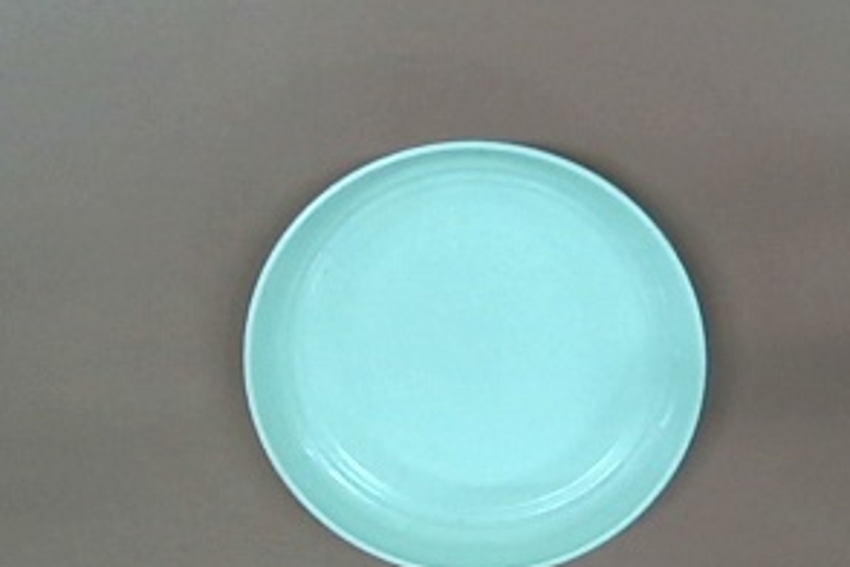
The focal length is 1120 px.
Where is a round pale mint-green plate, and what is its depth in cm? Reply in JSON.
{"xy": [475, 345], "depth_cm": 49.9}
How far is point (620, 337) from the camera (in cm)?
49.7
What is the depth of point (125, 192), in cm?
48.5
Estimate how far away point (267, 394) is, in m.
0.489
